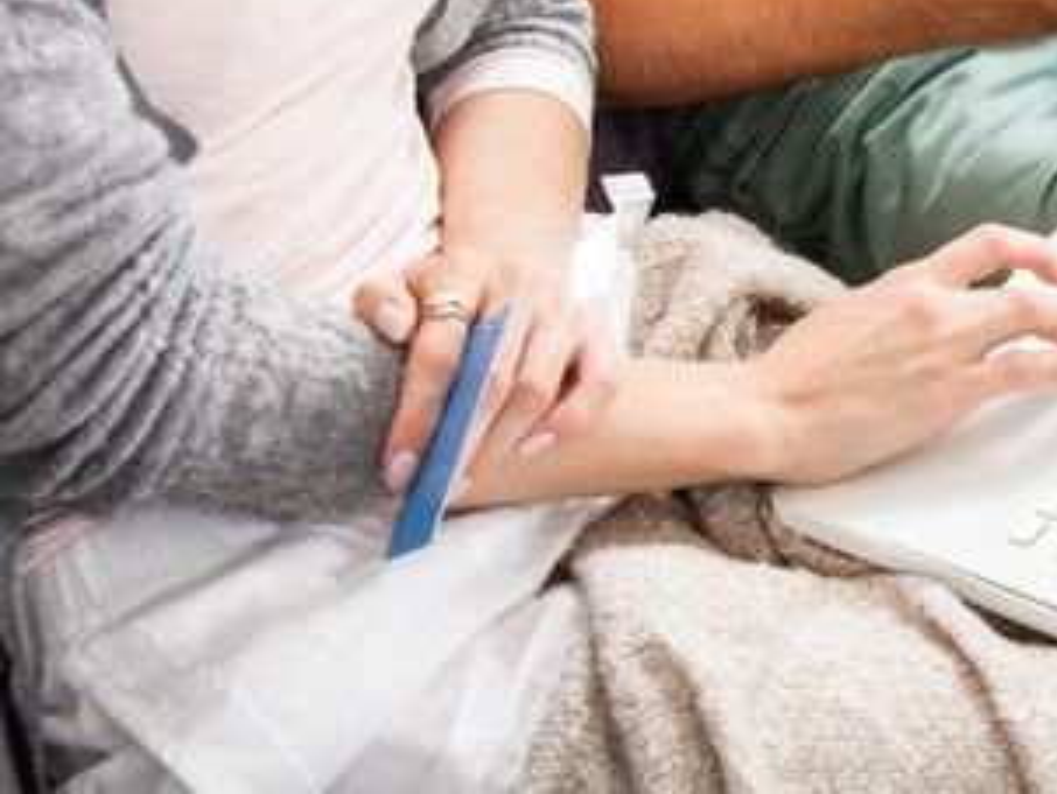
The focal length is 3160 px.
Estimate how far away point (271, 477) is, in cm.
110.1
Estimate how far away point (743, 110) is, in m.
1.418
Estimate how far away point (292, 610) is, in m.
1.100
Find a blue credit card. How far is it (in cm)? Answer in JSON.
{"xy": [446, 442], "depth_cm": 107.7}
